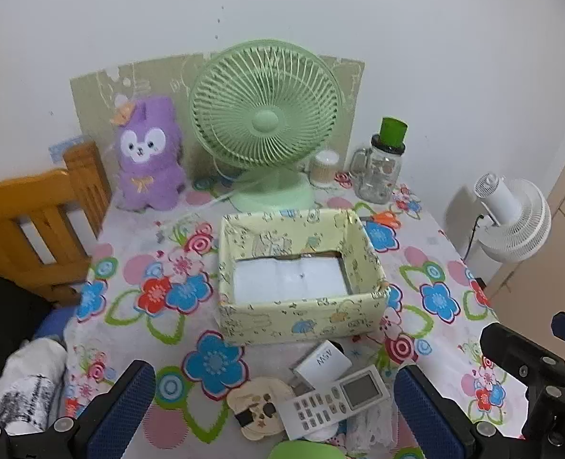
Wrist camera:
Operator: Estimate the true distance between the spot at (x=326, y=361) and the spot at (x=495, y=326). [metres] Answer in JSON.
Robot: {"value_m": 0.241}
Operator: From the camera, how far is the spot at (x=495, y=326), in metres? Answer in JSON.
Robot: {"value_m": 0.115}
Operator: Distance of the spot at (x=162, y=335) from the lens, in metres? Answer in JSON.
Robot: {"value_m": 0.357}
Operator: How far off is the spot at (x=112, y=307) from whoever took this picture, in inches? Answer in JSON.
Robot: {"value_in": 15.0}
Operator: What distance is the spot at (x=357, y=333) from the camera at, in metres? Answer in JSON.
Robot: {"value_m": 0.371}
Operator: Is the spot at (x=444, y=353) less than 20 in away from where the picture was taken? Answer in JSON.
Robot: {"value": true}
